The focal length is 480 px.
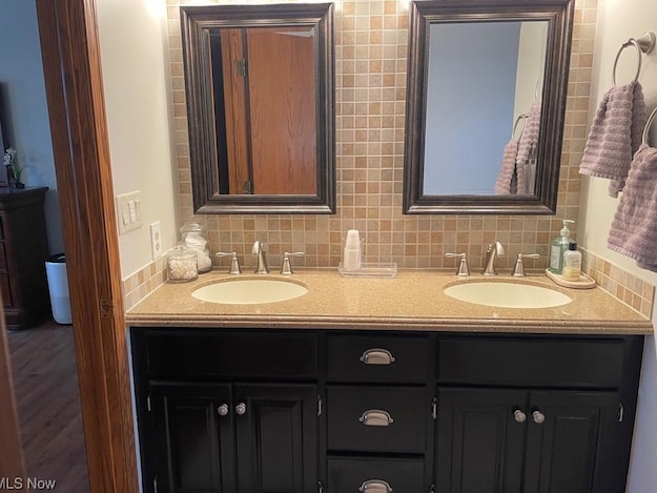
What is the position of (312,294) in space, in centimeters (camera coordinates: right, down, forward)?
(-6, 17, 172)

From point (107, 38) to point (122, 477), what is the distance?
1.36 metres

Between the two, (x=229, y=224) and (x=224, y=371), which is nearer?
(x=224, y=371)

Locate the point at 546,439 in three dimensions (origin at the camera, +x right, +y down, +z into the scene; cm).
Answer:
(69, 61, 153)

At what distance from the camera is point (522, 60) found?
180cm

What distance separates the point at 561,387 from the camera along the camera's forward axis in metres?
1.50

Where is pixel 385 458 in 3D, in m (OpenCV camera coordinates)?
(0.19, 0.70, 1.59)

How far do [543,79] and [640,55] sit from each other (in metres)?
0.40

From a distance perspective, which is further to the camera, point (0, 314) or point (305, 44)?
point (305, 44)

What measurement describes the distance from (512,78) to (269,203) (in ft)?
3.44

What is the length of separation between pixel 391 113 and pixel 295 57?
426 mm

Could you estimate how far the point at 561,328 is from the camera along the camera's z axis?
1442mm

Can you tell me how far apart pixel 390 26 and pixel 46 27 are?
3.76ft

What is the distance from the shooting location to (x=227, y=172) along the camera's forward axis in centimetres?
197

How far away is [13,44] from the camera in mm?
3374

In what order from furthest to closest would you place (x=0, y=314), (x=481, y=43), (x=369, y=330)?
(x=481, y=43) → (x=369, y=330) → (x=0, y=314)

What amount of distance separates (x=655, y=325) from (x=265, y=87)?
5.07 feet

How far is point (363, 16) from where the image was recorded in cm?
182

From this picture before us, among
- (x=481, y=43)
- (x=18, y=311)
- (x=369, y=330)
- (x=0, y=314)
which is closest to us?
(x=0, y=314)

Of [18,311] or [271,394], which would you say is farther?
[18,311]

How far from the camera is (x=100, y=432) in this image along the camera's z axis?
151cm

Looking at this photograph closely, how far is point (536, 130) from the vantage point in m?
1.85

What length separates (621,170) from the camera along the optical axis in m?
1.42
